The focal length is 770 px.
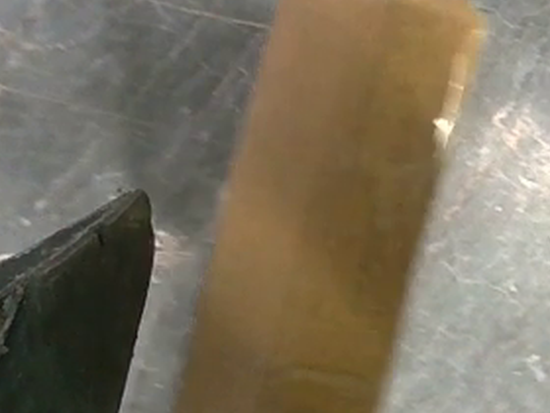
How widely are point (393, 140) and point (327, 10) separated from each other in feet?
0.07

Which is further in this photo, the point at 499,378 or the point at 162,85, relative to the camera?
the point at 499,378

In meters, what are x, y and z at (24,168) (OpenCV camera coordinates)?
(-0.077, -0.013, 0.252)

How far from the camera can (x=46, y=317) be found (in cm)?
10.5

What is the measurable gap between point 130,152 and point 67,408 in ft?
0.48

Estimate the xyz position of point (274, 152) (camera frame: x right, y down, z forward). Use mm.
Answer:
(0, -9, 123)

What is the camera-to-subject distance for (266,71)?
0.12 metres

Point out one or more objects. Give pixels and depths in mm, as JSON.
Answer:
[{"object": "box", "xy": [323, 288], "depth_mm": 125}]

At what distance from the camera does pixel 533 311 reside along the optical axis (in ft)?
0.89

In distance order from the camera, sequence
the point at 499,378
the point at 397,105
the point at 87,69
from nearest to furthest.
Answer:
the point at 397,105, the point at 87,69, the point at 499,378

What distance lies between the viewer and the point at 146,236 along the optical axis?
152 mm

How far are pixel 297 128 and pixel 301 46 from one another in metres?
0.01

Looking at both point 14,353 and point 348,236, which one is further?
point 348,236

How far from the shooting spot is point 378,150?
11.9 centimetres

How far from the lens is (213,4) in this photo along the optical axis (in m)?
0.25

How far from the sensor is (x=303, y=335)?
0.415ft

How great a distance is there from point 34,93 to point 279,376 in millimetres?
155

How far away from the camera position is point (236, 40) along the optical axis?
0.814ft
